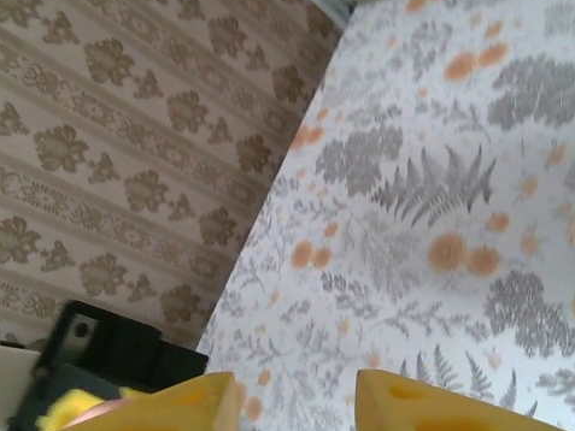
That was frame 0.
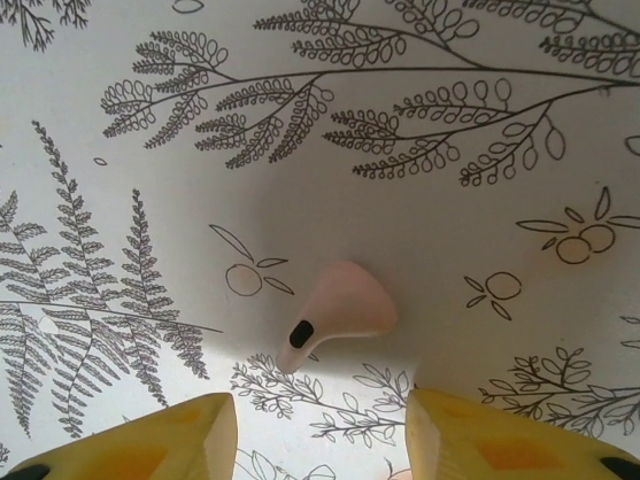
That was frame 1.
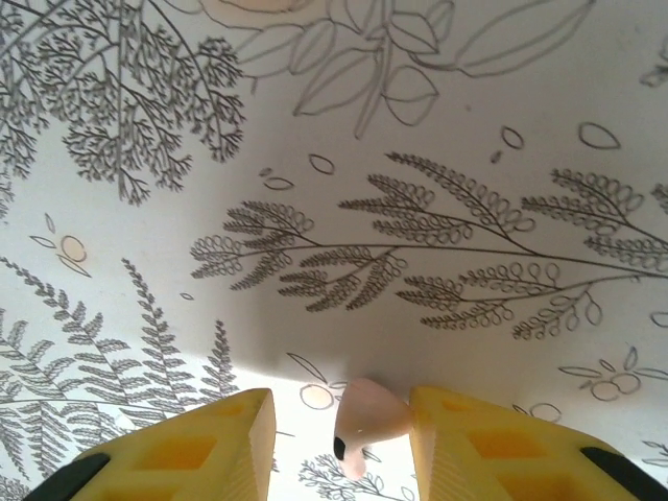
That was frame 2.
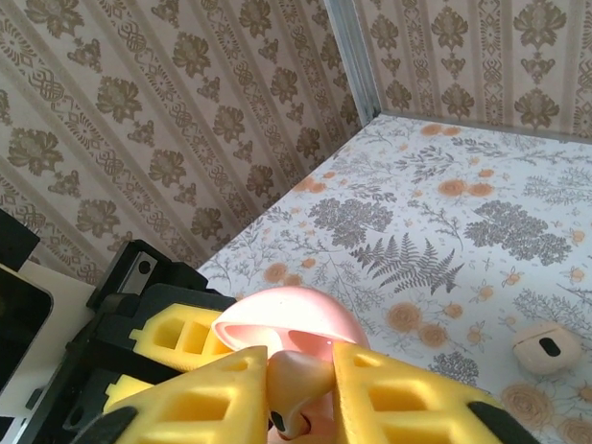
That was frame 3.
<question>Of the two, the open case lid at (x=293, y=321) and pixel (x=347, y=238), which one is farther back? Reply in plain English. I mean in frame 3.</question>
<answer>Of the open case lid at (x=293, y=321) and pixel (x=347, y=238), the one with the larger depth is pixel (x=347, y=238).</answer>
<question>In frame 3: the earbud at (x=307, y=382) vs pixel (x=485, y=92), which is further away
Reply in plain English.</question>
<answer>Seen from the camera, of the earbud at (x=307, y=382) and pixel (x=485, y=92) the further one is pixel (x=485, y=92).</answer>
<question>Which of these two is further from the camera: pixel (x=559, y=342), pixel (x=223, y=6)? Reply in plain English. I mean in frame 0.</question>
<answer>From the camera's viewpoint, the farther of pixel (x=559, y=342) and pixel (x=223, y=6) is pixel (x=223, y=6).</answer>
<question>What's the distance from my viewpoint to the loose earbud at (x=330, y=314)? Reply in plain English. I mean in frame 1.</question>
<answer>The loose earbud at (x=330, y=314) has a depth from the camera of 80 mm.</answer>
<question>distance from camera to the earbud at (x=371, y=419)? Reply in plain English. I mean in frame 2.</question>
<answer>Relative to the camera, the earbud at (x=371, y=419) sits at a depth of 90 mm.</answer>
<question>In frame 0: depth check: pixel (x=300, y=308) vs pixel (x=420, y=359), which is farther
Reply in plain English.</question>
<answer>Between pixel (x=300, y=308) and pixel (x=420, y=359), the one lying at greater depth is pixel (x=300, y=308).</answer>
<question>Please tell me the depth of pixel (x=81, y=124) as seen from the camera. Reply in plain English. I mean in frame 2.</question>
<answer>The camera sees pixel (x=81, y=124) at a depth of 91 mm.</answer>
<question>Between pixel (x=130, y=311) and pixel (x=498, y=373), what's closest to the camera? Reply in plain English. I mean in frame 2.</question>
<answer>Of pixel (x=130, y=311) and pixel (x=498, y=373), the lower depth value goes to pixel (x=498, y=373).</answer>
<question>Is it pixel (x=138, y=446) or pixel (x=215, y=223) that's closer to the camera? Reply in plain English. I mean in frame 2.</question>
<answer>Between pixel (x=138, y=446) and pixel (x=215, y=223), the one closer to the camera is pixel (x=138, y=446).</answer>
